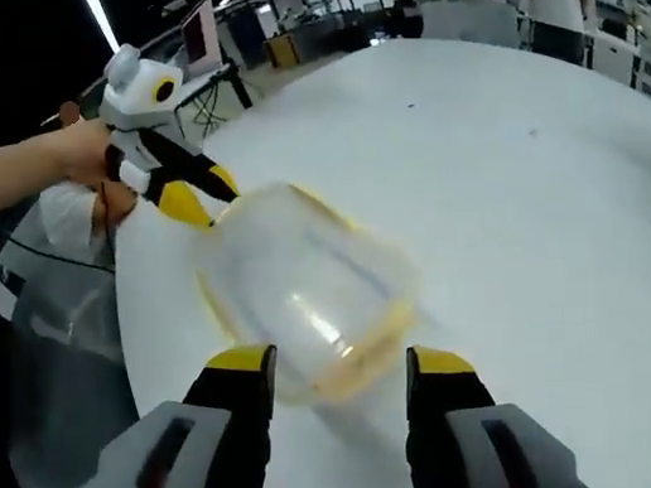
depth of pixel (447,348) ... 17.1cm
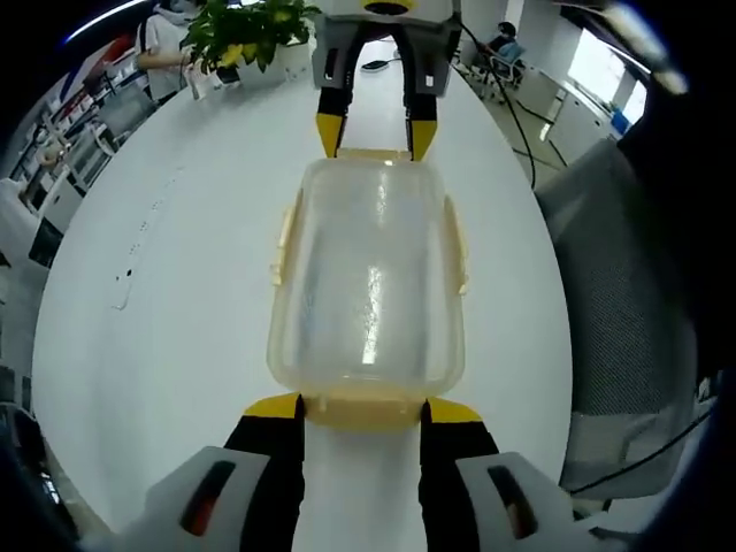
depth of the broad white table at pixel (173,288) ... 22.2cm
